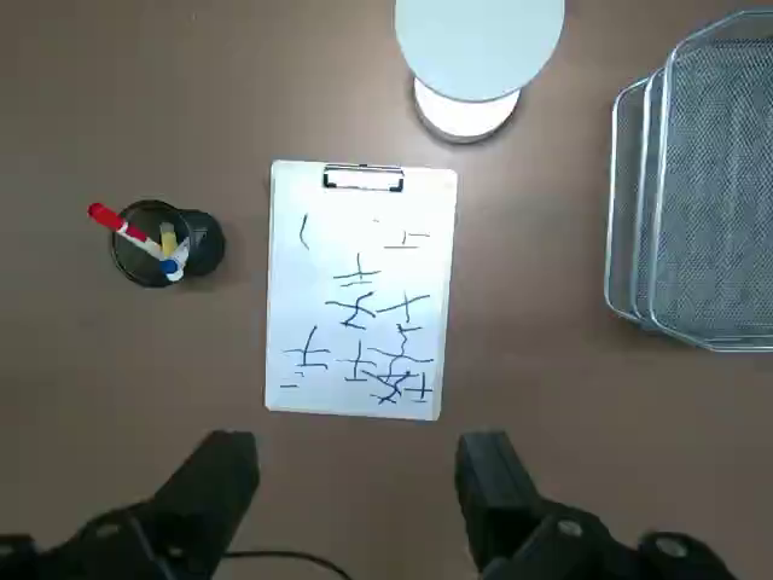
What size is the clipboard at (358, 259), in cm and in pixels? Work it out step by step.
Actual size ≈ 30.7 cm
Endpoints: (350, 414), (364, 166)
Size in the image = √((364 − 350)² + (414 − 166)²) = 248 px
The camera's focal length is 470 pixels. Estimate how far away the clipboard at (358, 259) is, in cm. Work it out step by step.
Depth = focal length × actual size ÷ size in the image = 470 × 30.7 ÷ 248 = 58.2 cm
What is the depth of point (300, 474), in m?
0.605
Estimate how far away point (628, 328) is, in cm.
57.2
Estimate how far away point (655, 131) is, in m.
0.430
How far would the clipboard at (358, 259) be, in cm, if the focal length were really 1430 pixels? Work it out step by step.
Depth = focal length × actual size ÷ size in the image = 1430 × 30.7 ÷ 248 = 177.0 cm
